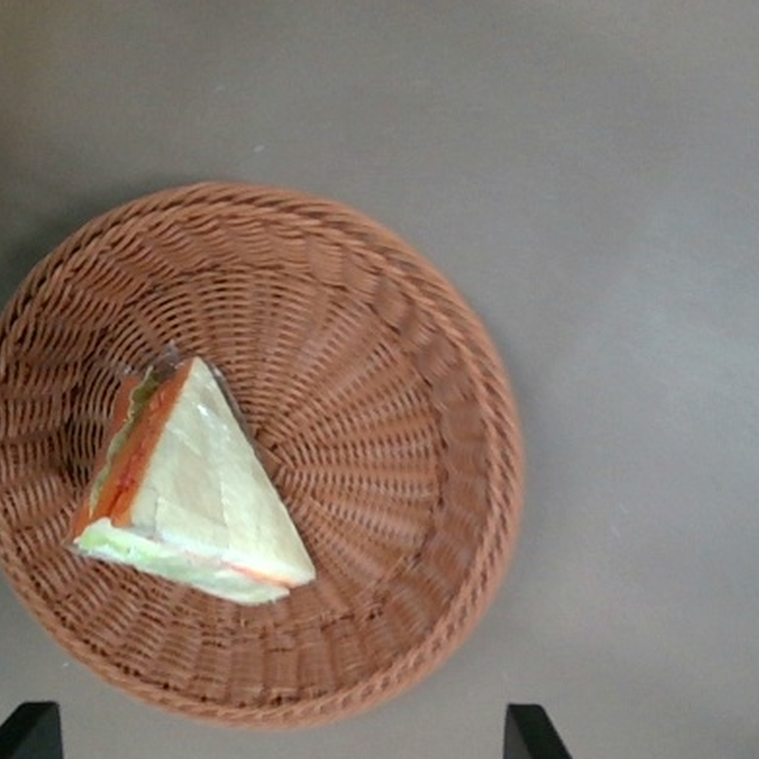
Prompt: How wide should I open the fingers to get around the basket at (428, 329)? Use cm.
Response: 29.2 cm

